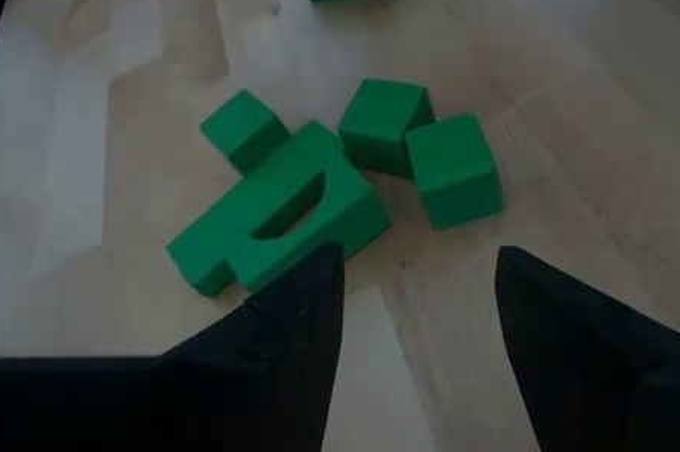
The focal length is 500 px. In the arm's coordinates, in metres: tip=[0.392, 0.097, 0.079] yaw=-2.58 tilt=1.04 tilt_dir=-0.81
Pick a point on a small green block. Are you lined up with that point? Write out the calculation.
Small green block: at (454, 169)
Going straight down, the gripper lands at: (475, 366)
Gap right in the image ~ 0.004 m
Gap up in the image ~ 0.063 m
Image right, in the arm's axes = (cos(yaw), sin(yaw)) = (cos(-2.58), sin(-2.58)) = (-0.846, -0.533)
Image up, in the arm's axes = (-sin(yaw), cos(yaw)) = (0.533, -0.846)
Move = gap right * image right + gap up * image up = 0.004 * (-0.846, -0.533) + 0.063 * (0.533, -0.846) = (0.030, -0.055) m
Target = tip + move = (0.392, 0.097) + (0.030, -0.055) = (0.422, 0.042) m
Length of the move = sqrt(0.030**2 + (-0.055)**2) = 0.063 m
Lined up (within 0.02 m)? 0.063 >= 0.02, so no
